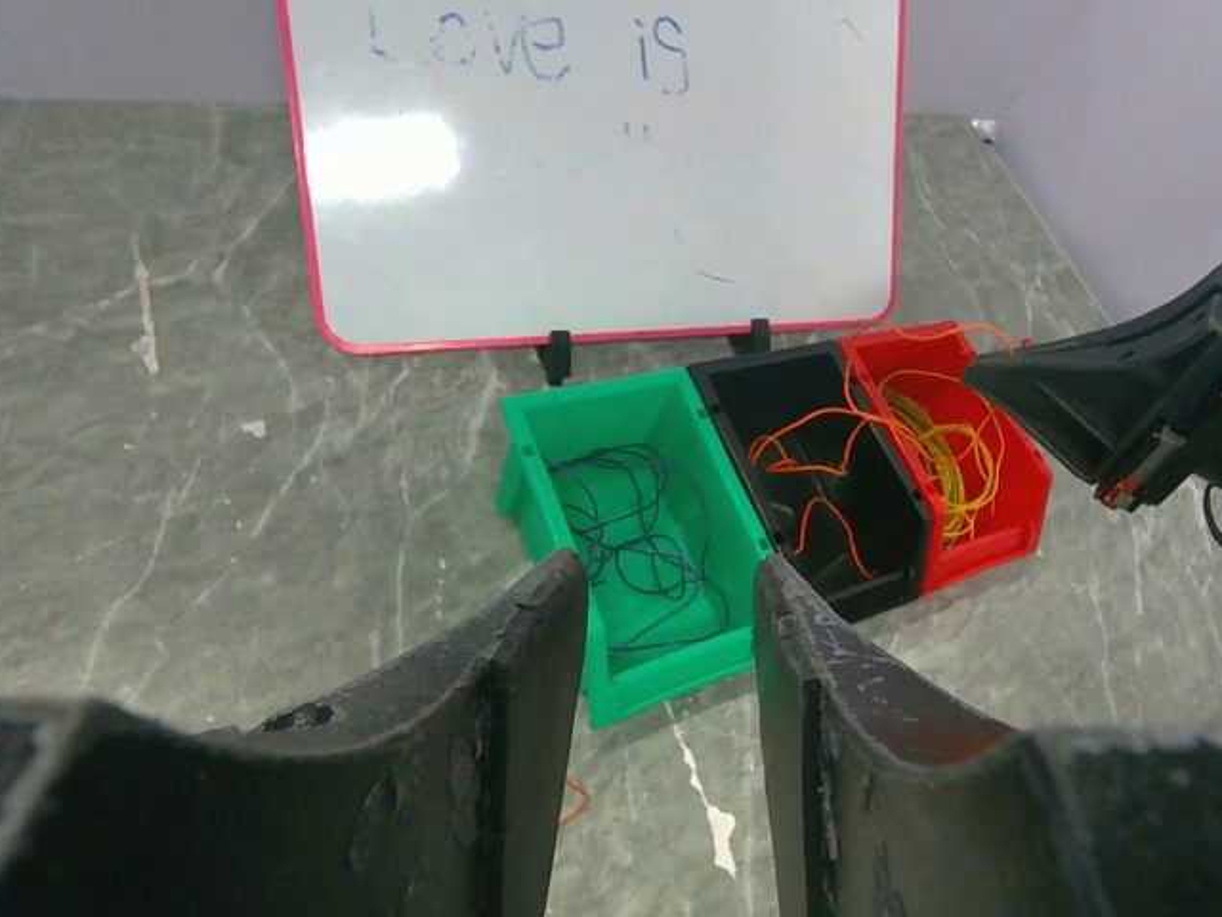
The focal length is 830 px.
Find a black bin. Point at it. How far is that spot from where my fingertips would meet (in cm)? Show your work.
Where the fingertips would meet: pixel (668, 561), depth: about 14.9 cm
Black bin: pixel (762, 390), depth: about 55.0 cm
Forward = object depth - fingertip depth = 55.0 - 14.9 = 40.1 cm
Right of the fingertips: about 4.6 cm
Down from the fingertips: about -6.6 cm
Distance = sqrt(forward^2 + right^2 + down^2) = sqrt(40.1^2 + 4.6^2 + (-6.6)^2) = 40.9 cm
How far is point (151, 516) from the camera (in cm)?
43.8
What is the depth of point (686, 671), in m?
0.46
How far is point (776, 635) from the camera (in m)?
0.10
